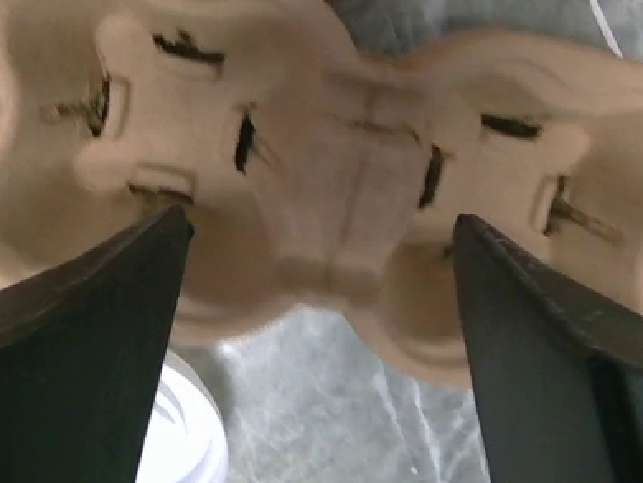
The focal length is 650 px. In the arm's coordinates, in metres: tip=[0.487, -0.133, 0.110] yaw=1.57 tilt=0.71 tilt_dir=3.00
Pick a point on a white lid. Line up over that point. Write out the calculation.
White lid: pixel (183, 467)
Going straight down, the gripper lands at: (310, 195)
Gap right in the picture ≈ -0.047 m
Gap up in the picture ≈ -0.127 m
Picture right, in the arm's axes = (cos(yaw), sin(yaw)) = (cos(1.57), sin(1.57)) = (0.001, 1.000)
Picture up, in the arm's axes = (-sin(yaw), cos(yaw)) = (-1.000, 0.001)
Move = gap right × picture right + gap up × picture up = -0.047 × (0.001, 1.000) + (-0.127) × (-1.000, 0.001) = (0.127, -0.047) m
New position = tip + move = (0.487, -0.133) + (0.127, -0.047) = (0.614, -0.180) m
Length of the move = √(0.127² + (-0.047)²) = 0.135 m
Lined up already (within 0.02 m)? 0.135 ≥ 0.02, so no
